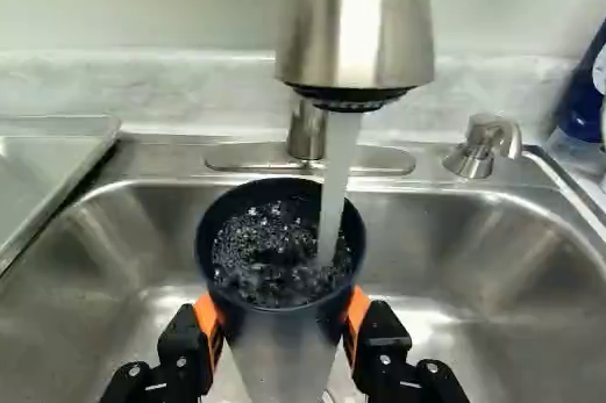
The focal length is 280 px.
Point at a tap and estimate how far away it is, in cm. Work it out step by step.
Pixel: (491, 131)
Opposite edges: (468, 178), (507, 119)
Size in pixels = √((507 - 468)² + (178 - 119)²) = 71 px
Actual size ≈ 7.5 cm
Depth = focal length · actual size / size in pixels = 280 · 7.5 / 71 = 29.6 cm
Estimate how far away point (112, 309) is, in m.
0.357
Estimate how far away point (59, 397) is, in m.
0.283
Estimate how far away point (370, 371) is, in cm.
12.2
